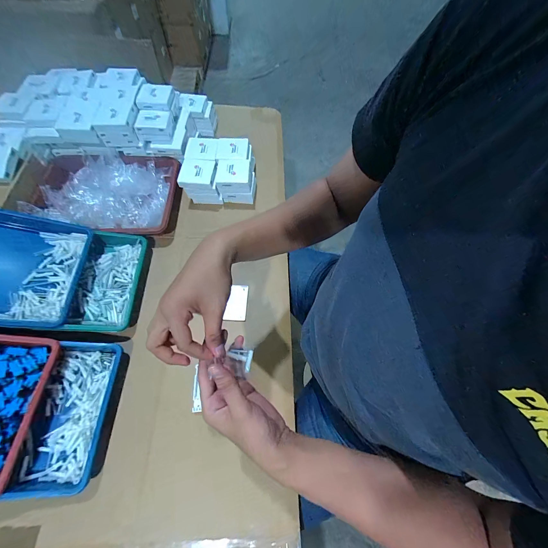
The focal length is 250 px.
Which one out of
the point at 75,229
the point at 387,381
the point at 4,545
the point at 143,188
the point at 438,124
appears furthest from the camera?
the point at 143,188

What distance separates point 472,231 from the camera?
7.05 inches

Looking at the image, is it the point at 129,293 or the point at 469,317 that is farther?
the point at 129,293

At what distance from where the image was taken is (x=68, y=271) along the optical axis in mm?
539

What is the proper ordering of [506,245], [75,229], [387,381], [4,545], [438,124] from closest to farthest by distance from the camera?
[506,245]
[438,124]
[387,381]
[4,545]
[75,229]

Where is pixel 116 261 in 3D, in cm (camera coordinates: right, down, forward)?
(-37.2, -2.9, 59.3)

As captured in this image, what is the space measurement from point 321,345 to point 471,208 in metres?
0.263

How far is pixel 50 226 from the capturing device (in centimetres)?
55.4

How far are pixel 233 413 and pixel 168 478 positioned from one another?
342mm

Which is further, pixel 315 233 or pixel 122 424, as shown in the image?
pixel 122 424

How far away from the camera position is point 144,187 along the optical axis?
2.187 feet

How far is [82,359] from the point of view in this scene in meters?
0.494

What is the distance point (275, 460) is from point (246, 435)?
4.7 centimetres

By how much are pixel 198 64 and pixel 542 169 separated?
2624 millimetres

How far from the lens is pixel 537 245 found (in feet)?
0.480

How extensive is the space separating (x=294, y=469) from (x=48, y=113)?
89.3cm

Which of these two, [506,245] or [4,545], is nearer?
[506,245]

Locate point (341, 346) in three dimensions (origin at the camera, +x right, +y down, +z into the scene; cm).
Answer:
(8.8, 9.5, 32.7)

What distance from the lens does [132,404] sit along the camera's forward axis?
0.518 m

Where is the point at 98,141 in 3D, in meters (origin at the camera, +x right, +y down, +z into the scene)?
(-0.440, -0.332, 0.627)

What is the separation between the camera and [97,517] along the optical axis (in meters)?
0.412

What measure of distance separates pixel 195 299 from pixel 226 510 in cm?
42.7

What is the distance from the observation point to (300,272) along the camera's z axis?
0.610m
